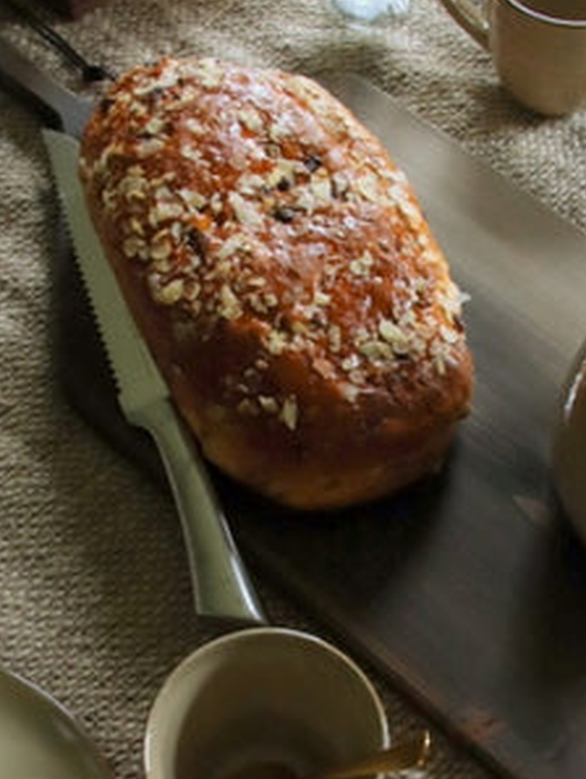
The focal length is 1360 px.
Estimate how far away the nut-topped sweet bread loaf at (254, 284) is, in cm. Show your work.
Opposite edges: (166, 56), (387, 497)
Physical span ≈ 26.0 cm
Span in pixels = sqrt((387 - 166)^2 + (497 - 56)^2) = 493 px
Distance = focal length * physical span / span in pixels = 1360 * 26.0 / 493 = 71.7 cm
